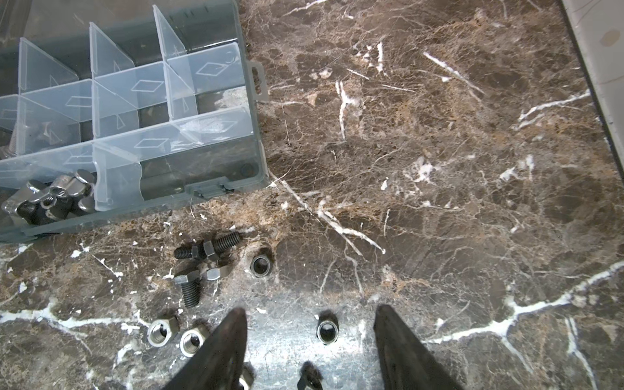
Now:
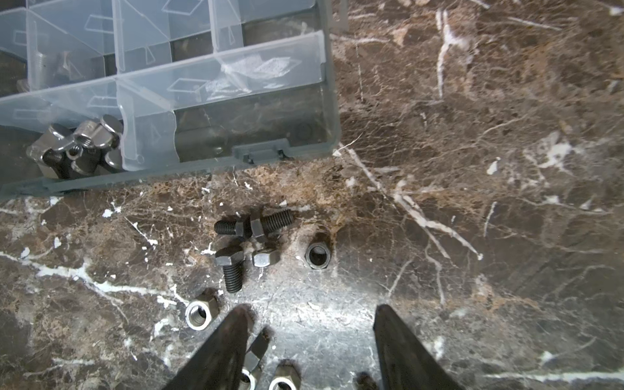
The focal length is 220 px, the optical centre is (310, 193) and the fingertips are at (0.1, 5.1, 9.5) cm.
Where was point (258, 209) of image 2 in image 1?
[212, 235]
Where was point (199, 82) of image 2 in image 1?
[160, 140]
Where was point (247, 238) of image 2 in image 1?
[202, 259]
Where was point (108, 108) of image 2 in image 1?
[82, 164]
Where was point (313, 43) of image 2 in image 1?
[243, 110]
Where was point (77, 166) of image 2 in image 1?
[51, 213]
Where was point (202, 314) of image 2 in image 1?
[163, 333]
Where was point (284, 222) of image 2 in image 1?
[232, 242]
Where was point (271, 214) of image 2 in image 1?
[222, 237]
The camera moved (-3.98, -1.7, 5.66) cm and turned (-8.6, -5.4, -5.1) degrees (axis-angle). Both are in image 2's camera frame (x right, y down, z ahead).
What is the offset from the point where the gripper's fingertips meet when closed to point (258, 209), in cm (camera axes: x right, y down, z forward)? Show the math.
Match in image 1: (212, 235)
Lens distortion: small
Without the rotation = (212, 235) rotated by (8.6, 5.4, 5.1) degrees = (235, 193)
Disparity in x = 235 - 258 = -23 px
Pixels from centre = 235 - 310 = -75 px
Depth = (focal length · move right - pixels from centre · move ahead) / disparity = (220 · (-3.98) - (-75) · 5.66) / (-23) = (-875.6 - (-424.5)) / (-23) = -451.1 / (-23) = 19.6 cm
Right of the camera = (x - centre x) · depth / focal length = (258 - 310) · 19.6 / 220 = -4.6 cm
Down from the camera = (y - centre y) · depth / focal length = (209 - 193) · 19.6 / 220 = 1.4 cm
From the fingertips = (right, down, depth) - fingertips = (-4.6, 1.4, 19.6) - (0.1, 5.1, 9.5) = (-4.7, -3.7, 10.1) cm
Would the fingertips close on that exact spot? no
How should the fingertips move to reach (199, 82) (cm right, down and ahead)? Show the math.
Match in image 1: (160, 140)
Lens distortion: small, but non-square pixels can throw off triangulation
Depth by eye ≈ 16.9 cm
Right of the camera ≈ -8.6 cm
Down from the camera ≈ -8.0 cm
From the fingertips = (right, down, depth) - fingertips = (-8.6, -8.0, 16.9) - (0.1, 5.1, 9.5) = (-8.7, -13.1, 7.4) cm
Would the fingertips close on that exact spot? no
